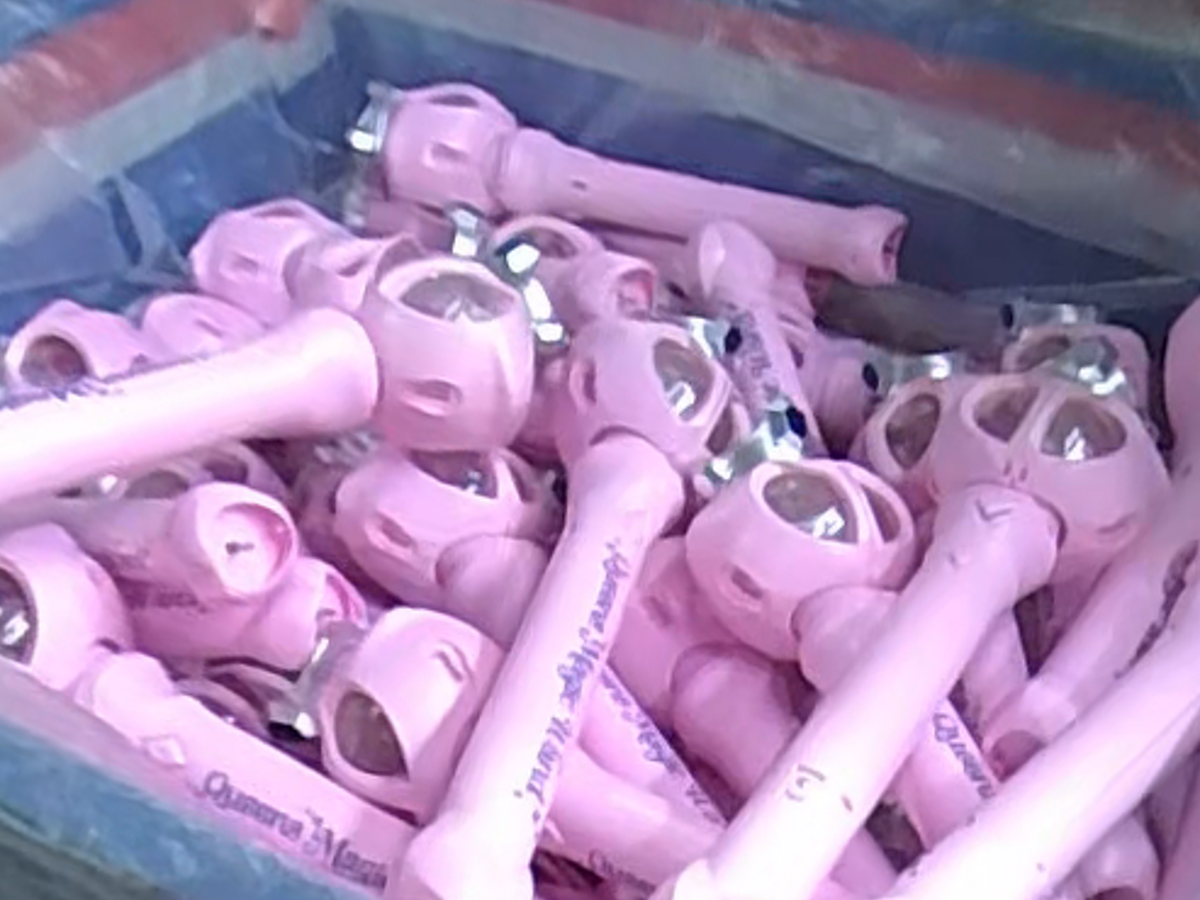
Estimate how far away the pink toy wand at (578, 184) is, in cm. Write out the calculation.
Edges: (353, 135), (904, 230)
Real size ≈ 33.6 cm
Apparent size = sqrt((904 - 353)^2 + (230 - 135)^2) = 559 px
Focal length ≈ 1430 px
Depth = focal length * real size / apparent size = 1430 * 33.6 / 559 = 86.0 cm
